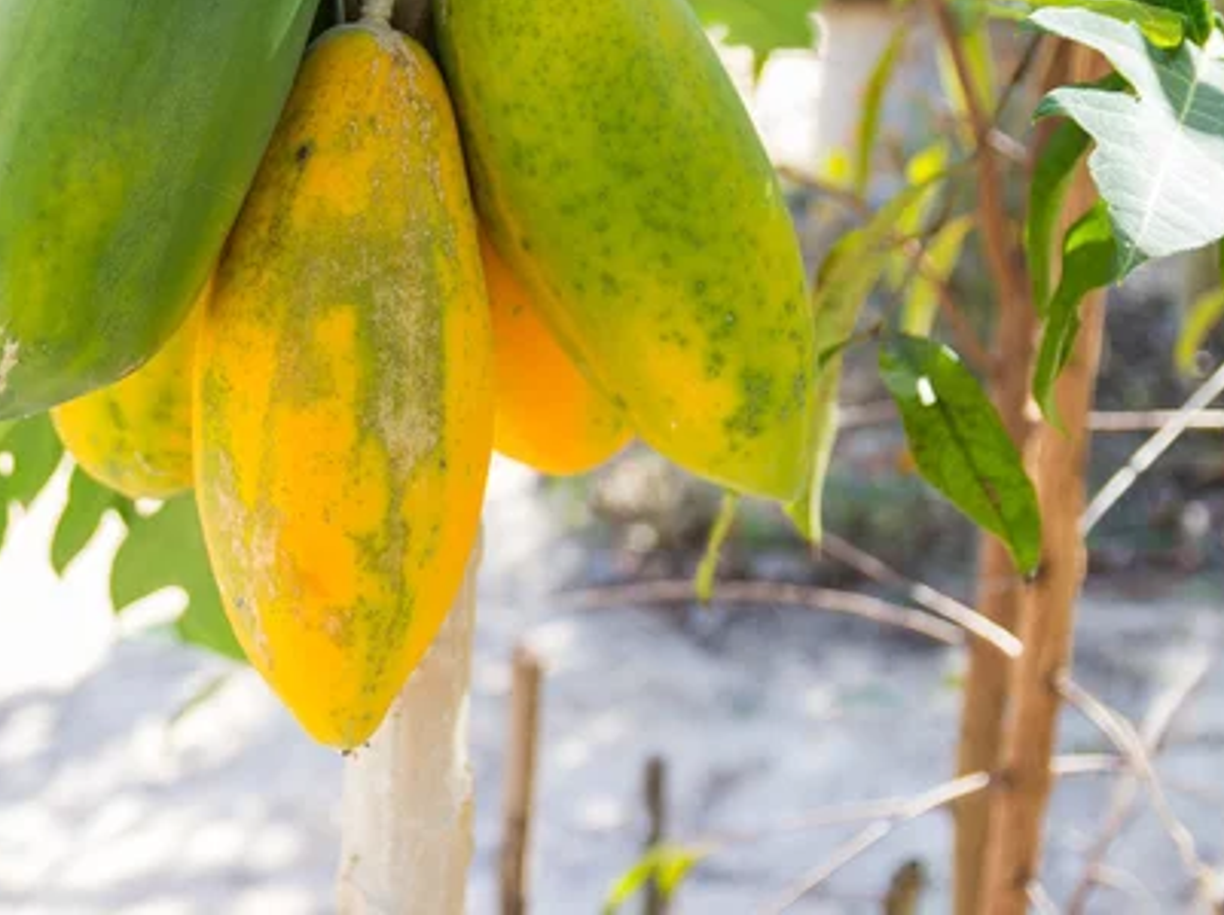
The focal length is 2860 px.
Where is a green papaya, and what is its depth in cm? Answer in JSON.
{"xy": [621, 157], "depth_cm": 99.1}
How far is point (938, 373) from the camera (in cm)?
119.5
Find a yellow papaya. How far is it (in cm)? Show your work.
Location: (349, 388)
Edge pixels: (325, 742), (367, 22)
Span in the image = sqrt((367 - 325)^2 + (742 - 22)^2) = 721 px
True span ≈ 24.3 cm
Depth = focal length * true span / span in the image = 2860 * 24.3 / 721 = 96.4 cm
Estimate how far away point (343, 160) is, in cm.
97.1
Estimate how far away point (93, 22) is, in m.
0.936
